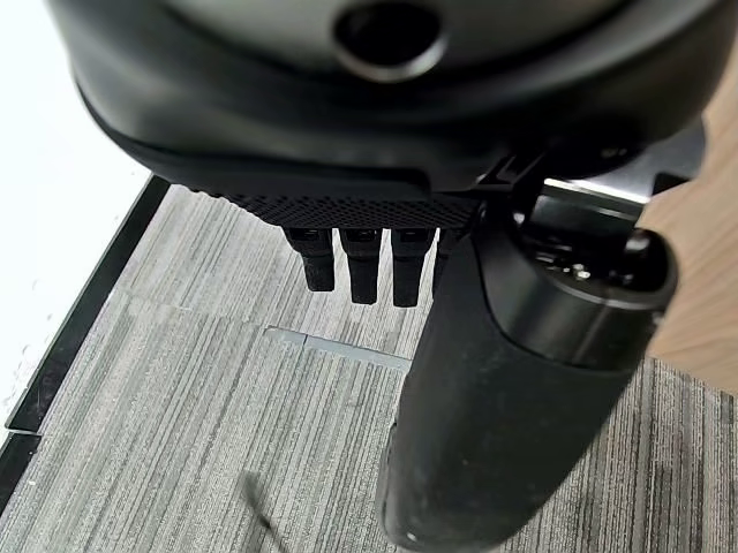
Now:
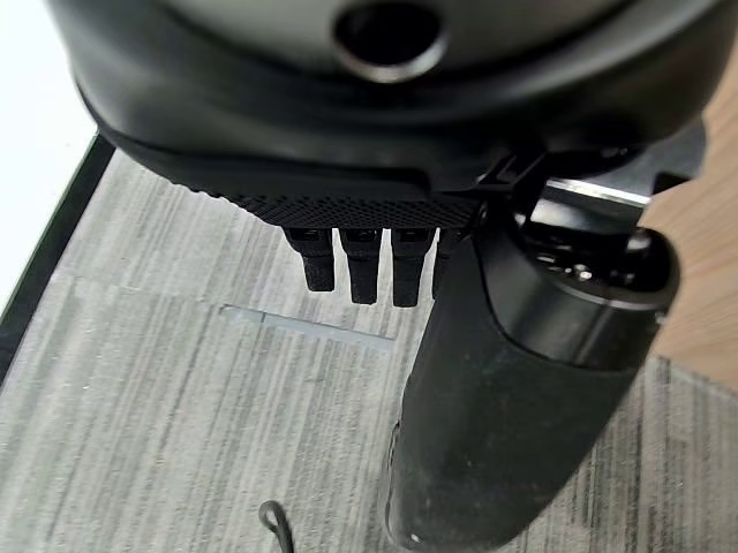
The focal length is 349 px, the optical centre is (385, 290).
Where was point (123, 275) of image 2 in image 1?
[175, 296]
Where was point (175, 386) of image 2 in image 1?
[218, 405]
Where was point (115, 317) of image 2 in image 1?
[165, 335]
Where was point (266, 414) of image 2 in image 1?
[305, 437]
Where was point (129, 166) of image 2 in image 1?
[184, 194]
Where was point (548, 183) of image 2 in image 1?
on the gripper
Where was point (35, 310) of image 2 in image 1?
[91, 327]
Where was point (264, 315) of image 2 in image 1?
[307, 337]
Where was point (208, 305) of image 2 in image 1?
[253, 326]
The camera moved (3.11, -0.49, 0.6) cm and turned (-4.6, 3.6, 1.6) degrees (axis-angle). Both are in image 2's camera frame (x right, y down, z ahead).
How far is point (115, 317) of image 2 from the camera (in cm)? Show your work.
Same point in image 1: (165, 335)
Lens distortion: small
Corrected for the turn = (165, 335) rotated by (4.6, -3.6, -1.6) degrees = (136, 315)
Parallax in x = 136 - 115 = 21 px
Pixels from centre = 136 - 385 = -249 px
Depth = (focal length * move right - pixels from centre * move ahead) / parallax = (349 * 3.11 - (-249) * 0.6) / 21 = (1085.39 - (-149.4)) / 21 = 1234.79 / 21 = 58.8 cm
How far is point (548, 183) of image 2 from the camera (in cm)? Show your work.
Same point in image 1: it moves with the camera, so can't triangulate
Depth by eye: about 5.6 cm
